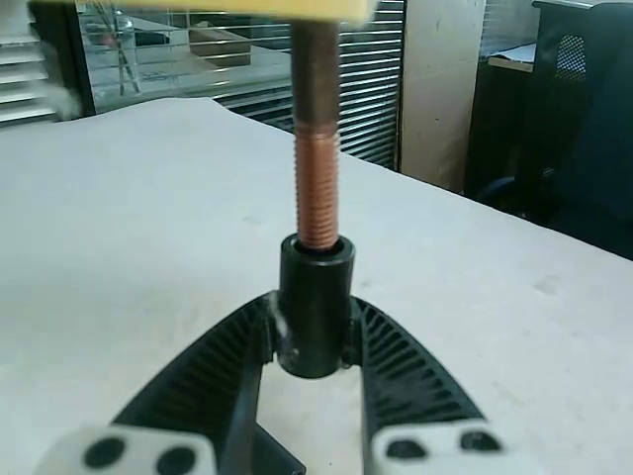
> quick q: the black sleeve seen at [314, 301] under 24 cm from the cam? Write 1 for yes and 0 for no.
1
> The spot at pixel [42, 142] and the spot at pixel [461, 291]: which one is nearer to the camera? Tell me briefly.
The spot at pixel [461, 291] is in front.
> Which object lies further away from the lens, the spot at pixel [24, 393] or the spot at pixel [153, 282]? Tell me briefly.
It would be the spot at pixel [153, 282].
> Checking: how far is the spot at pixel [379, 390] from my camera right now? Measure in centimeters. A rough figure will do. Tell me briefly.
Looks like 9 cm.
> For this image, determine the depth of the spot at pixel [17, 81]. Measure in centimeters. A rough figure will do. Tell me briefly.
Somewhere near 68 cm.
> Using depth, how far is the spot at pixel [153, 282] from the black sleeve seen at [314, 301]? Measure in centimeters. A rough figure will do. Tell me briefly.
It's about 24 cm.
